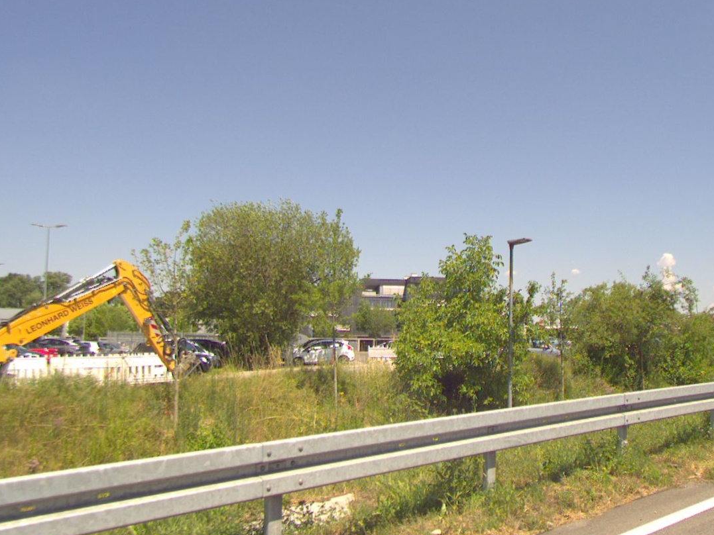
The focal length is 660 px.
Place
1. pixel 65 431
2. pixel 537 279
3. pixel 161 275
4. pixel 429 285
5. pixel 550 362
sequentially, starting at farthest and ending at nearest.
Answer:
1. pixel 550 362
2. pixel 429 285
3. pixel 537 279
4. pixel 161 275
5. pixel 65 431

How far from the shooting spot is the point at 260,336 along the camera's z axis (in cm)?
3452

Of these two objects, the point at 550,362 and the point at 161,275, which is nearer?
the point at 161,275

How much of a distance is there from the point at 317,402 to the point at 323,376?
0.82m

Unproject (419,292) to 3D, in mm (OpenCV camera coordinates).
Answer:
(1659, 643, 17311)

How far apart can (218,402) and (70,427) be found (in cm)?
276

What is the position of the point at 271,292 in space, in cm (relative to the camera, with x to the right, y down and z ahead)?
(-412, 122, 3219)

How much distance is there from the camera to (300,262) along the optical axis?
3178 cm

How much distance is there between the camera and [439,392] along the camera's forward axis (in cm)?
1767

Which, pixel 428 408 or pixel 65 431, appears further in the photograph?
pixel 428 408

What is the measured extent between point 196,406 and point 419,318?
21.1 ft

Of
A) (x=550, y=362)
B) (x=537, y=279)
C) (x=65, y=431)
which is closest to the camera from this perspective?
(x=65, y=431)

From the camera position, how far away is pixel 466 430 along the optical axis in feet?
52.6

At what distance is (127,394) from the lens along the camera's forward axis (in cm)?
1275

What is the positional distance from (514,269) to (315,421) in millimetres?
6297

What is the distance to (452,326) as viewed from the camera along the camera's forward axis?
15.8m

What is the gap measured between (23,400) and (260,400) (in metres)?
4.52

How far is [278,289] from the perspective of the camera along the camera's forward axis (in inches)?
1316

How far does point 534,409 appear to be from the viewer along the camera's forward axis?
1759 cm

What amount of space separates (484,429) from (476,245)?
485cm

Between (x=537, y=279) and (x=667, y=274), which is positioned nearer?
(x=537, y=279)

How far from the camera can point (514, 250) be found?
16.7m

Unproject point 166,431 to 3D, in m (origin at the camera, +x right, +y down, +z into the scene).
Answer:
(-3.50, 2.93, 12.21)
